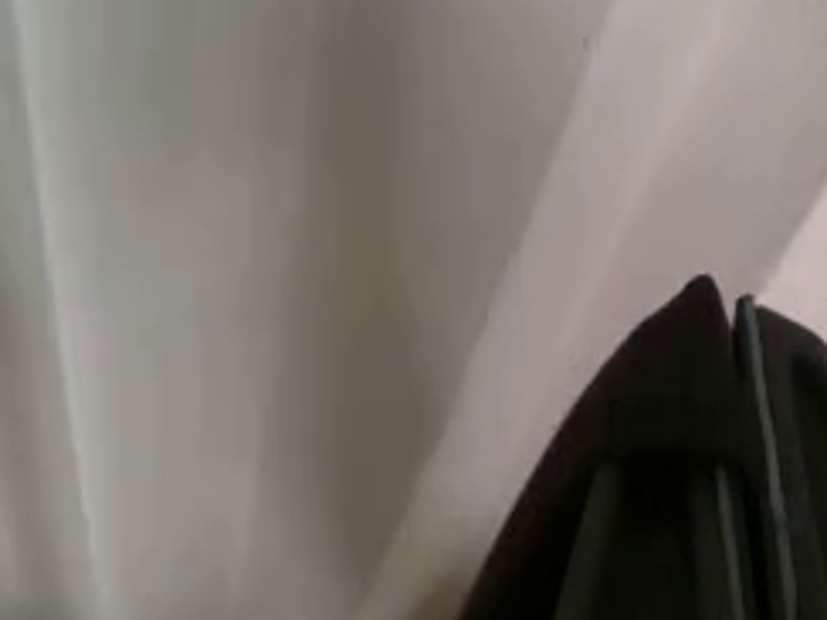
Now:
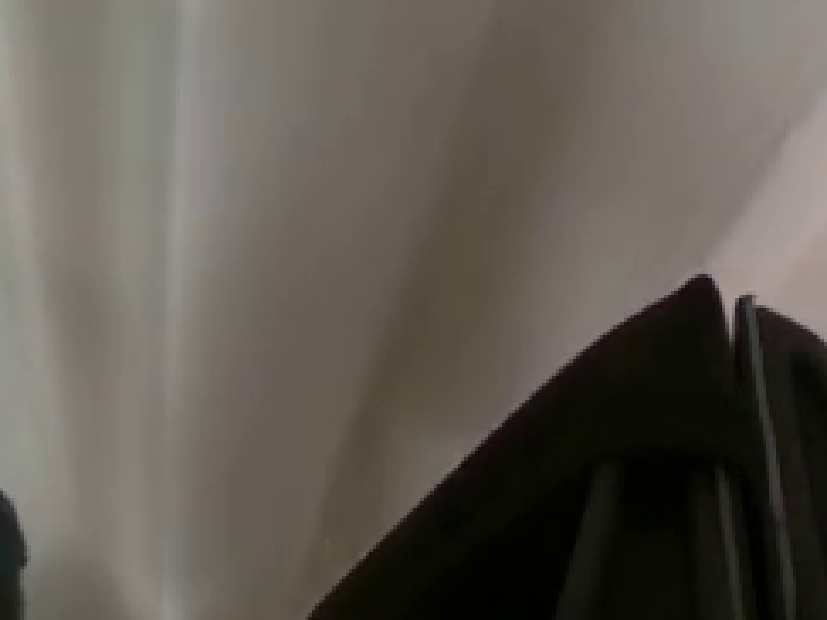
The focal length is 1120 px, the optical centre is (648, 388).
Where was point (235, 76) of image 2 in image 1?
[89, 51]
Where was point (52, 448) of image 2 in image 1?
out of view
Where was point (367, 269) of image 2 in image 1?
[253, 239]
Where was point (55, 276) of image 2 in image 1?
out of view
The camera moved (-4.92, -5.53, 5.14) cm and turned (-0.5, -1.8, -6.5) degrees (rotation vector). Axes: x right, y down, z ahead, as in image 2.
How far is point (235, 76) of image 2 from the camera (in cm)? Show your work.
In image 1: (89, 51)
Lens distortion: small
Corrected for the turn = (89, 51) rotated by (0.5, 1.8, 6.5) degrees = (172, -13)
Parallax in y = -13 − 76 = -89 px
Pixels from centre = -13 − 388 = -401 px
Depth = (focal length × move down − pixels from centre × move ahead) / parallax = (1120 × (-5.53) − (-401) × 5.14) / (-89) = (-6193.6 − (-2061.14)) / (-89) = -4132.46 / (-89) = 46.4 cm
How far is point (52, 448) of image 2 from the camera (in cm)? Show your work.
In image 1: out of view, so can't triangulate
Estimated depth ≈ 83.5 cm
